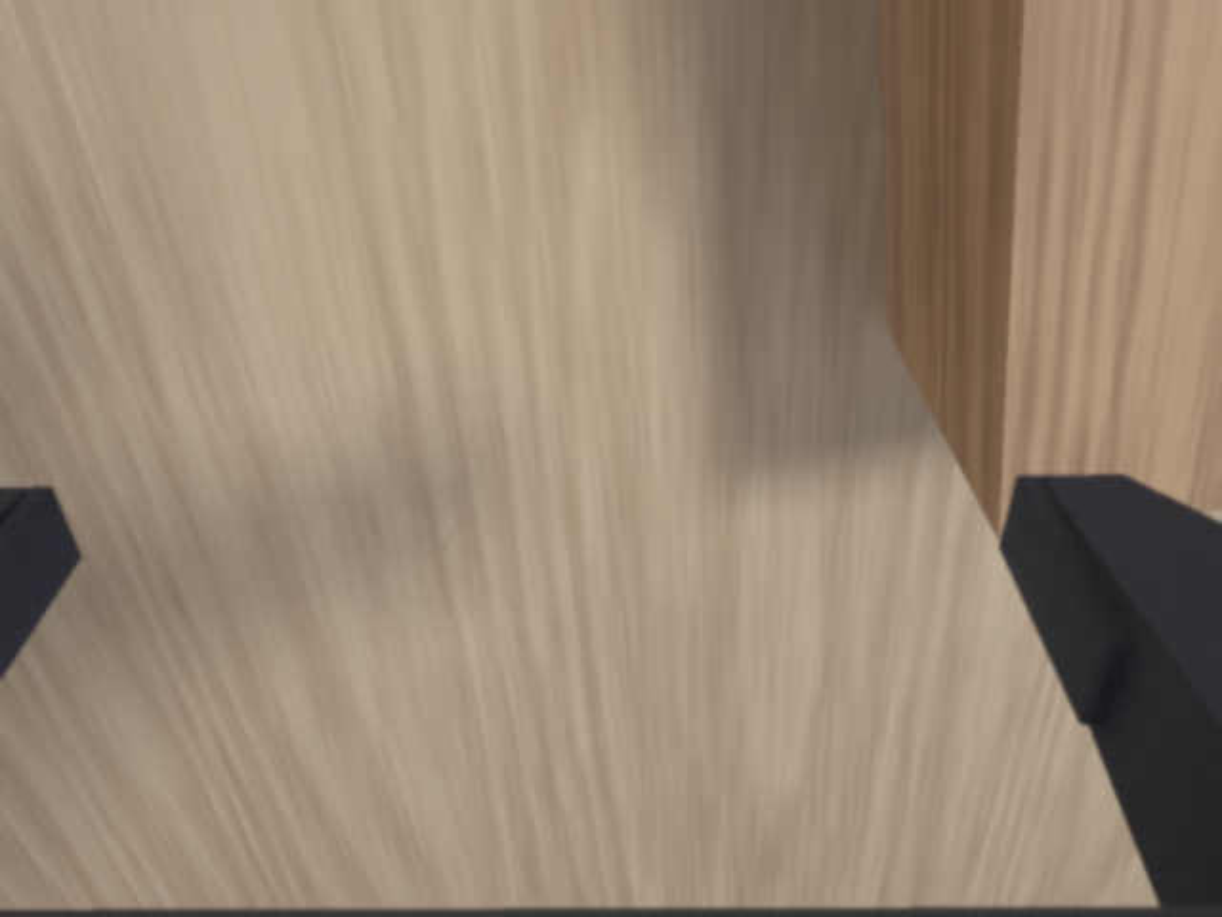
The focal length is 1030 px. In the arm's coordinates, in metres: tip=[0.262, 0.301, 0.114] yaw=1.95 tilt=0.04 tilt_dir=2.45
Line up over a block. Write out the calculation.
Block: pixel (1058, 235)
Going straight down, the gripper lands at: (561, 111)
Error right in the picture: about 0.073 m
Error up in the picture: about 0.002 m
Picture right, in the arm's axes = (cos(yaw), sin(yaw)) = (cos(1.95), sin(1.95)) = (-0.370, 0.929)
Picture up, in the arm's axes = (-sin(yaw), cos(yaw)) = (-0.929, -0.370)
Move = error right * picture right + error up * picture up = 0.073 * (-0.370, 0.929) + 0.002 * (-0.929, -0.370) = (-0.029, 0.067) m
Goal = tip + move = (0.262, 0.301) + (-0.029, 0.067) = (0.233, 0.368) m
Length of the move = sqrt((-0.029)^2 + 0.067^2) = 0.073 m
Lined up before the move (within 0.02 m)? 0.073 >= 0.02, so no
